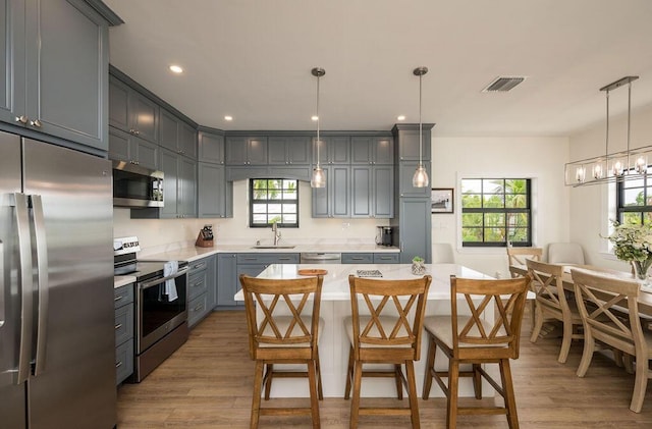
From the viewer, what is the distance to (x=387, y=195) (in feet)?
15.0

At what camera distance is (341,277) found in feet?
7.82

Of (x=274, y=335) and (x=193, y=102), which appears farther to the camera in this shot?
(x=193, y=102)

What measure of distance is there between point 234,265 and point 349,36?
130 inches

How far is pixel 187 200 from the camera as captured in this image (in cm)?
408

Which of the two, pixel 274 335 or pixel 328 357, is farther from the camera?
pixel 328 357

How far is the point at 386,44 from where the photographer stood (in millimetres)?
2268

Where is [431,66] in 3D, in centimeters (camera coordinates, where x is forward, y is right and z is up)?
(261, 95, 133)

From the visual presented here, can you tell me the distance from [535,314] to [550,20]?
10.2 ft

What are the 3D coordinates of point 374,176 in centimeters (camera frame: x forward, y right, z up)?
(458, 76, 59)

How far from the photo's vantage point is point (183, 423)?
1974 mm

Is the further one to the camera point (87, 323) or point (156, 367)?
point (156, 367)

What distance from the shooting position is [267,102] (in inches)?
135

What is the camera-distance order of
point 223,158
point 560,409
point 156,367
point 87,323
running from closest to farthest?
point 87,323
point 560,409
point 156,367
point 223,158

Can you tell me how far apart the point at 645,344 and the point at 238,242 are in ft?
15.6

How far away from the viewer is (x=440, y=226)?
5.00m

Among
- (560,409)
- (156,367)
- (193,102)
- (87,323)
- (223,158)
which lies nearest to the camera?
(87,323)

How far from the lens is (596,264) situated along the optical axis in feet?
14.5

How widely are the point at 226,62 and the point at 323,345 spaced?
2509mm

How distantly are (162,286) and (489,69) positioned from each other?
12.0ft

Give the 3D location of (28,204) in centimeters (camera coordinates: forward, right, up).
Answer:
(125, -128, 4)

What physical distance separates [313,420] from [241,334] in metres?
1.87

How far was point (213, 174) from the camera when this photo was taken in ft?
14.7
